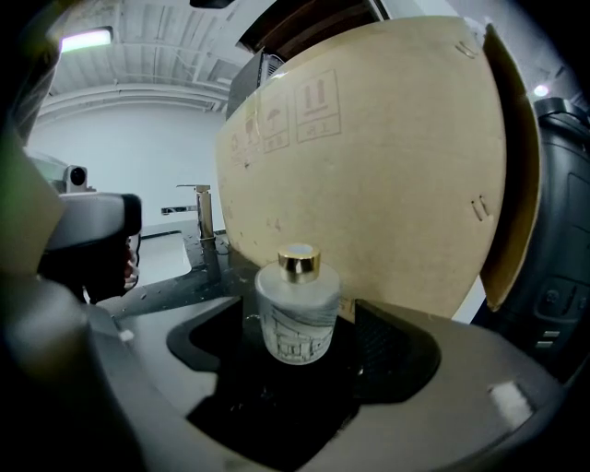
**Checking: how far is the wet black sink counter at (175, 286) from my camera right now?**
~174 mm

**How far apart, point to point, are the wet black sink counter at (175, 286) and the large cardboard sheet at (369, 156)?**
~304 mm

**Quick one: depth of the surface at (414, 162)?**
~75 mm

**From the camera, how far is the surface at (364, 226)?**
~114 mm

